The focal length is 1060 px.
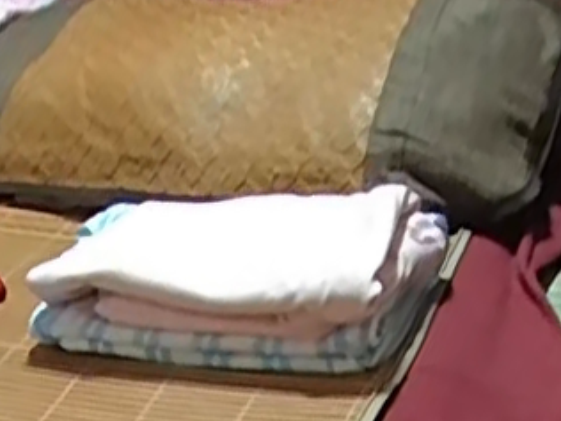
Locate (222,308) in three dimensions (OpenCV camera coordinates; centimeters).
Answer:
(-3.8, 6.5, 70.4)

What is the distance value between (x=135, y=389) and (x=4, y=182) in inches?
14.90

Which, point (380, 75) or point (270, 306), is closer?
point (270, 306)

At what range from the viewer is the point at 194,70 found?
3.226 feet

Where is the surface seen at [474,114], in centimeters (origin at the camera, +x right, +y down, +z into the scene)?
(15.0, -7.4, 84.0)

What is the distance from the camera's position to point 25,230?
0.961m

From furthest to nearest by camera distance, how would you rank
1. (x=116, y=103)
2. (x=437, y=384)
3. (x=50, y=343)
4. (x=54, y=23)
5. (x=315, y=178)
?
(x=54, y=23) → (x=116, y=103) → (x=315, y=178) → (x=50, y=343) → (x=437, y=384)

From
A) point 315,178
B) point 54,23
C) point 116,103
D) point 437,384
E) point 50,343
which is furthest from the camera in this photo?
point 54,23

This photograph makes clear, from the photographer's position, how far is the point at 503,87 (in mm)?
899

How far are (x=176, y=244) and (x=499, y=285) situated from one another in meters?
0.240

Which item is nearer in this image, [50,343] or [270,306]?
[270,306]

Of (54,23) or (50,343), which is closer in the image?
(50,343)

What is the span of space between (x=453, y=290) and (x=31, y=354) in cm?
31.4

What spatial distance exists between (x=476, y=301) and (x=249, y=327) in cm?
17.1

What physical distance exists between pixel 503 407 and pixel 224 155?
35.8 centimetres

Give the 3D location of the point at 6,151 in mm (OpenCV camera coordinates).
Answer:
(-265, -57, 1020)

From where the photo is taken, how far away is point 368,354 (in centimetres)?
69.5

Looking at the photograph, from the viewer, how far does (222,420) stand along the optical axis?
26.00 inches

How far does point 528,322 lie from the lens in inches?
29.09

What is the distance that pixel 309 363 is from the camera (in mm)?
700

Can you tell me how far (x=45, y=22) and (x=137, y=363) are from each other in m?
0.582

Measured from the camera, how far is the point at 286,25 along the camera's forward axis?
1044mm

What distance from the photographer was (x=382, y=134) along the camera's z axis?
0.872 m
